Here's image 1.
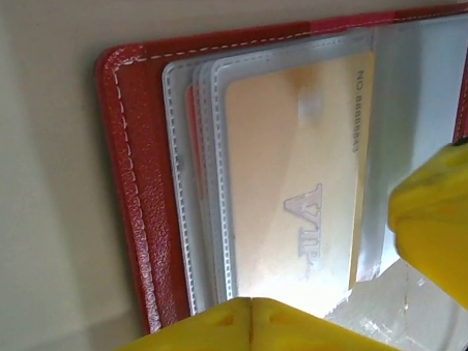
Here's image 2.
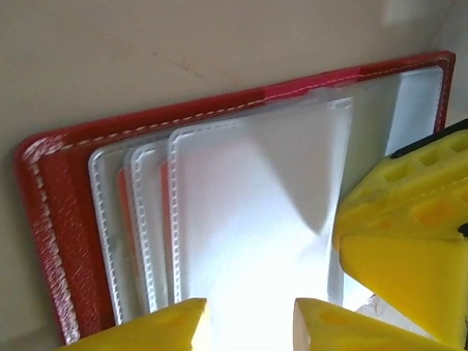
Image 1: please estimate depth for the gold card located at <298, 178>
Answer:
The gold card located at <298, 178> has a depth from the camera of 0.11 m.
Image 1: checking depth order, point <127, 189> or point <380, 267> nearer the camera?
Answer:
Measured from the camera, the closer of point <127, 189> and point <380, 267> is point <127, 189>.
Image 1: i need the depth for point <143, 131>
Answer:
In camera coordinates, point <143, 131> has a depth of 0.08 m.
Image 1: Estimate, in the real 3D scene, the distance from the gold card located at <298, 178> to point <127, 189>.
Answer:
The distance separating the gold card located at <298, 178> and point <127, 189> is roughly 0.05 m.
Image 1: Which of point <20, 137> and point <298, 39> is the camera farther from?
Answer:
In terms of distance to the camera, between point <20, 137> and point <298, 39> the larger belongs to point <298, 39>.
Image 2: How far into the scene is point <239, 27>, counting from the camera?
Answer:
The depth of point <239, 27> is 0.10 m.
